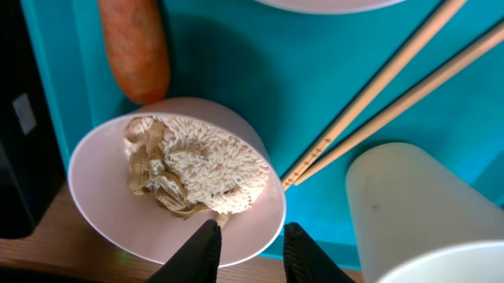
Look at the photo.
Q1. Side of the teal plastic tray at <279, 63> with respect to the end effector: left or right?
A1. Right

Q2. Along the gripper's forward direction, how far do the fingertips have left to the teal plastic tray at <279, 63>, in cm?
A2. 7.8 centimeters

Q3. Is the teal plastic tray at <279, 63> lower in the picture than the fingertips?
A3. No

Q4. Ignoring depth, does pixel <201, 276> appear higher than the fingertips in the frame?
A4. No

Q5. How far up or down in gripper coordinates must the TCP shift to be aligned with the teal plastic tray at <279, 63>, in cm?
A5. 4.9 centimeters up

